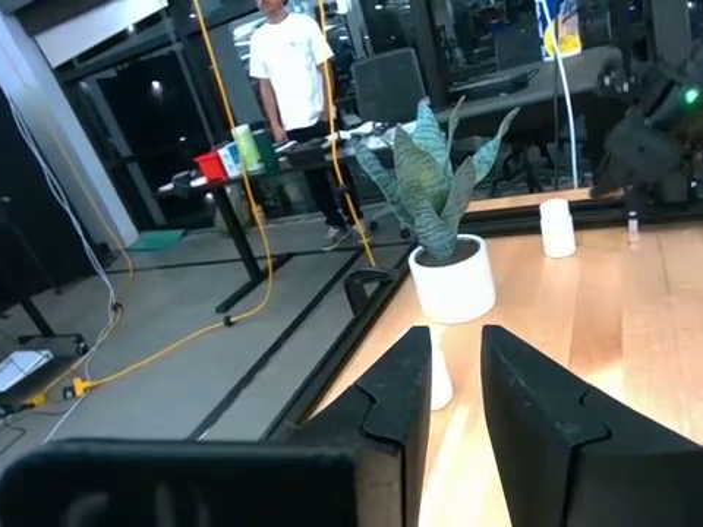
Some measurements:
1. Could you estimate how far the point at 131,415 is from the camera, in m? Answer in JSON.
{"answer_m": 2.104}
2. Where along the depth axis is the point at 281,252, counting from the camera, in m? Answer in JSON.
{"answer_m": 3.366}
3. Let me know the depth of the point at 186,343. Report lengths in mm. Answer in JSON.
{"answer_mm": 2552}
